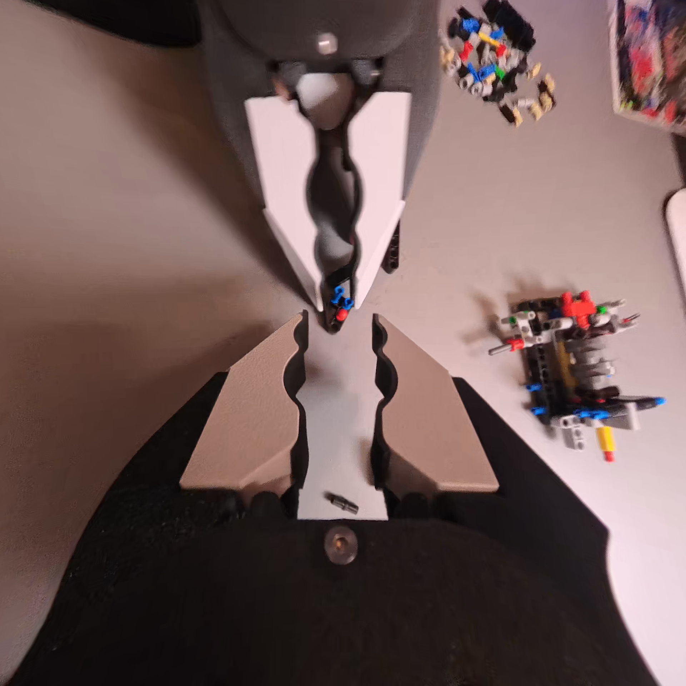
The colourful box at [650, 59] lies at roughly 11.3 inches from the camera.
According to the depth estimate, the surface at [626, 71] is 10.9 inches from the camera.
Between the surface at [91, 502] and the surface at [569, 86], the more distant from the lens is the surface at [569, 86].
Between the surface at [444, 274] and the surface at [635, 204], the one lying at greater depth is the surface at [635, 204].
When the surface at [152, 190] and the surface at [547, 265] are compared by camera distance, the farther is the surface at [547, 265].
